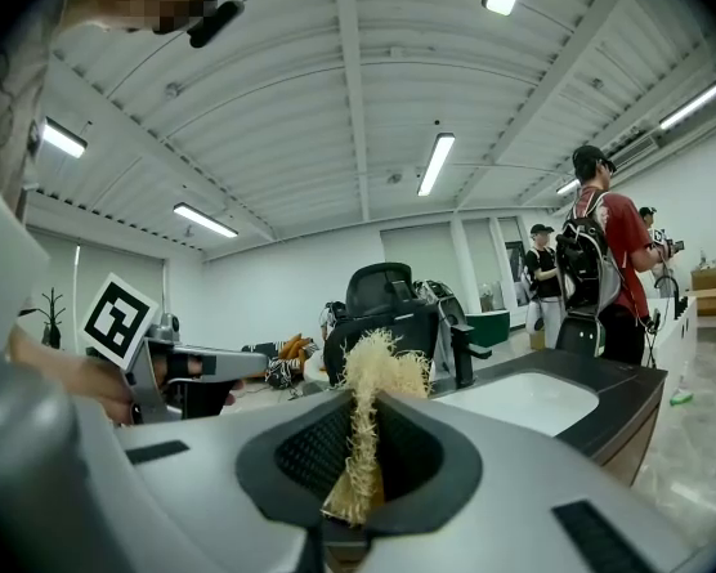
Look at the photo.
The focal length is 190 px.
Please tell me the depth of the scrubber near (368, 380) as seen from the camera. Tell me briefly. Maybe 0.09 metres.
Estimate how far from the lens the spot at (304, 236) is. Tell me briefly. 3.97 metres or so.
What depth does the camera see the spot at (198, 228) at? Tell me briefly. About 2.99 metres from the camera.
